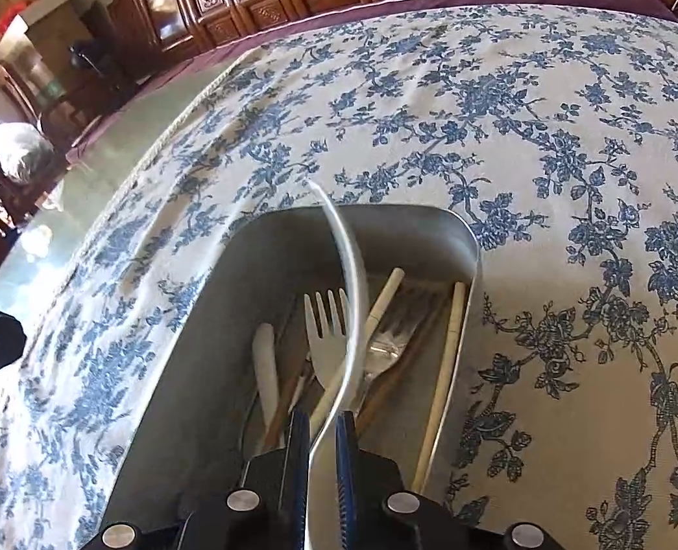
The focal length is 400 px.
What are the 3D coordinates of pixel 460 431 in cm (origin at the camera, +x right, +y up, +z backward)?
(5.0, -6.2, -14.8)

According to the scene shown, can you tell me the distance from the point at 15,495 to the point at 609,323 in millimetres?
438

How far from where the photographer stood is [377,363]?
171 mm

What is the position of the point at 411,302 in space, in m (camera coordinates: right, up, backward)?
(0.036, -0.013, -0.197)

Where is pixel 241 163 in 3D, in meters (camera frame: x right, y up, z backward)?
(-0.090, 0.107, -0.359)

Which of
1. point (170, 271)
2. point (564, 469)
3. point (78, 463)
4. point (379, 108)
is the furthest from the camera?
point (379, 108)

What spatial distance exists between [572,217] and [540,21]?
0.358 metres

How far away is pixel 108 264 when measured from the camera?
0.352 metres

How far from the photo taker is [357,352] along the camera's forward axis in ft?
0.492

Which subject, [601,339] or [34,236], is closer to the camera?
[601,339]

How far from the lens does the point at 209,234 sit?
307mm

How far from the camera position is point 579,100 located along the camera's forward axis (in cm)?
25.9

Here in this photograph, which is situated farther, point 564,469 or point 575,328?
point 575,328

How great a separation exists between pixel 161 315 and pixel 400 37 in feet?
1.397

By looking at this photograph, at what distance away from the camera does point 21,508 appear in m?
0.206

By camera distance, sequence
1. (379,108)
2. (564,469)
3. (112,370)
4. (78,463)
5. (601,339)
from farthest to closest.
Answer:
(379,108) → (112,370) → (78,463) → (601,339) → (564,469)

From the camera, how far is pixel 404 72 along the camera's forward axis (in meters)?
0.367

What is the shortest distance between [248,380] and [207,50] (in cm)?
159.6

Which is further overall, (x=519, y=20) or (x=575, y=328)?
(x=519, y=20)

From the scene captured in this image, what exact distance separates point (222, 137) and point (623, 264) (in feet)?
1.256

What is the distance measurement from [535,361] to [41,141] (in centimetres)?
194.0

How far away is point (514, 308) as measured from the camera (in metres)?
0.180

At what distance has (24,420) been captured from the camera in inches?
10.47
